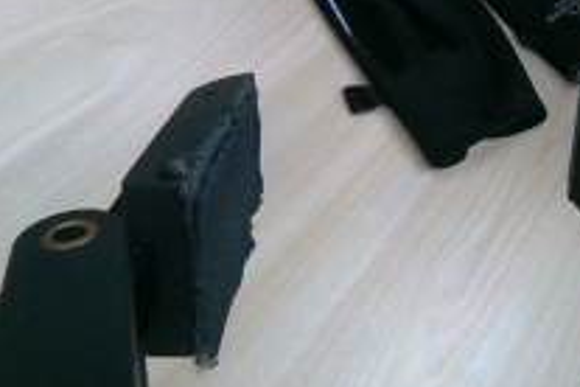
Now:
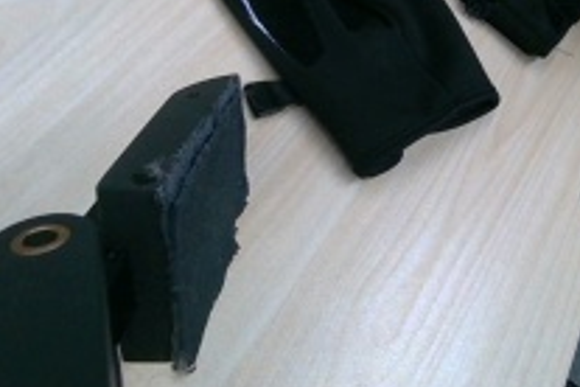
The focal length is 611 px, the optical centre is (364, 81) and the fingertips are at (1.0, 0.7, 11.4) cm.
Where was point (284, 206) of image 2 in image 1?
[373, 185]
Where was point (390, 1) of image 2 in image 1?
[458, 27]
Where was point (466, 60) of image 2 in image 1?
[520, 78]
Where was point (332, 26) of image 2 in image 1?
[412, 45]
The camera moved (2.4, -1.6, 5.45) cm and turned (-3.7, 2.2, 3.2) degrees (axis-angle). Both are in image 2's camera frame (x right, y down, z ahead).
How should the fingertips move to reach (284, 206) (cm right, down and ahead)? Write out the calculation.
Same point in image 1: (373, 185)
Lens distortion: small
Without the rotation = (373, 185) rotated by (3.7, -2.2, -3.2) degrees = (354, 145)
Parallax in x = 354 - 284 = 70 px
Pixels from centre = 354 - 364 = -10 px
Depth = (focal length * move right - pixels from centre * move ahead) / parallax = (611 * 2.4 - (-10) * 5.45) / 70 = (1466.4 - (-54.5)) / 70 = 1520.9 / 70 = 21.7 cm
Right of the camera = (x - centre x) * depth / focal length = (284 - 364) * 21.7 / 611 = -2.8 cm
Down from the camera = (y - centre y) * depth / focal length = (206 - 81) * 21.7 / 611 = 4.4 cm
From the fingertips = (right, down, depth) - fingertips = (-2.8, 4.4, 21.7) - (1.0, 0.7, 11.4) = (-3.8, 3.7, 10.3) cm
Would closing now pinch that exact spot? no
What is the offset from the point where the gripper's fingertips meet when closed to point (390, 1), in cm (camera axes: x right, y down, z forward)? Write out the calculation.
Same point in image 1: (458, 27)
Lens distortion: small
Without the rotation = (458, 27) rotated by (3.7, -2.2, -3.2) degrees = (431, -17)
Parallax in x = 431 - 390 = 41 px
Pixels from centre = 431 - 364 = 67 px
Depth = (focal length * move right - pixels from centre * move ahead) / parallax = (611 * 2.4 - 67 * 5.45) / 41 = (1466.4 - 365.15) / 41 = 1101.25 / 41 = 26.9 cm
Right of the camera = (x - centre x) * depth / focal length = (390 - 364) * 26.9 / 611 = 1.1 cm
Down from the camera = (y - centre y) * depth / focal length = (1 - 81) * 26.9 / 611 = -3.5 cm
From the fingertips = (right, down, depth) - fingertips = (1.1, -3.5, 26.9) - (1.0, 0.7, 11.4) = (0.1, -4.2, 15.5) cm
Would closing now pinch that exact spot? no
